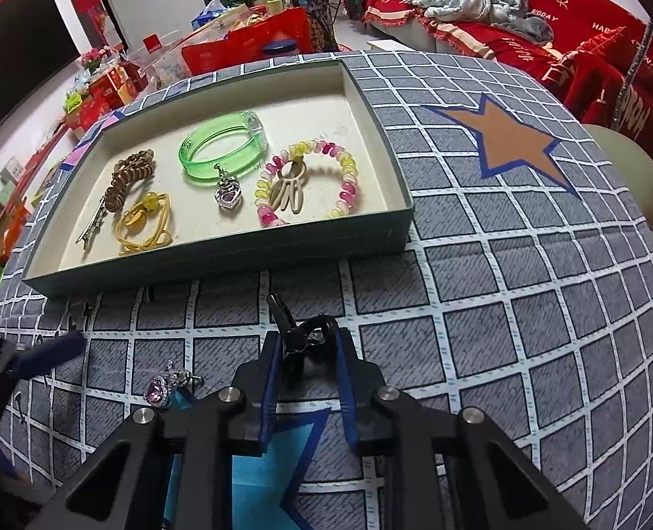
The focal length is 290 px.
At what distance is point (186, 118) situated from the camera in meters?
0.25

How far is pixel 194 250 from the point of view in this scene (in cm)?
12.8

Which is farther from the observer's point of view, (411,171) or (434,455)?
(411,171)

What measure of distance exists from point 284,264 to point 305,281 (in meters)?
0.01

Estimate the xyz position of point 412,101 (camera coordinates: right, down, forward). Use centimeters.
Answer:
(8.7, -16.0, 23.7)

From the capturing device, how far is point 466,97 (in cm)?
24.3

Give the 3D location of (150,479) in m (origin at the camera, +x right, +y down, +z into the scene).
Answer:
(-0.042, 0.054, 0.045)

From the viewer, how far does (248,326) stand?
0.453 feet

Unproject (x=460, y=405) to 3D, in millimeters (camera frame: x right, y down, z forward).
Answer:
(63, 64, 109)

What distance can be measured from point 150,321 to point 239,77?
0.24 meters

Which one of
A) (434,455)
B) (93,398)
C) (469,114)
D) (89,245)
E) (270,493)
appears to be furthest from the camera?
(469,114)

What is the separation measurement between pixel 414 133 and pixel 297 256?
15.0 cm

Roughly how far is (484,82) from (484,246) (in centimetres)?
27.4

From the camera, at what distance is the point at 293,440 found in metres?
0.11

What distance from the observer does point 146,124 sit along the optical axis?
24.3 centimetres

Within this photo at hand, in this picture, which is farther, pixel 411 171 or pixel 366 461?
pixel 411 171

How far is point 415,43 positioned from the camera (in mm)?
1232

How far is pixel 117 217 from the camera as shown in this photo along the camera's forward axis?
19.0cm

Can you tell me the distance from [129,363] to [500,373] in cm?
20.1

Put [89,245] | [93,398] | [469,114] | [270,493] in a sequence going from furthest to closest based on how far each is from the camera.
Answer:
[469,114] → [89,245] → [93,398] → [270,493]

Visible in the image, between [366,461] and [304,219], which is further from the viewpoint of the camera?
[304,219]

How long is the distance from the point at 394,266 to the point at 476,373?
70 millimetres

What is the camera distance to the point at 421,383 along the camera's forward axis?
0.12 metres
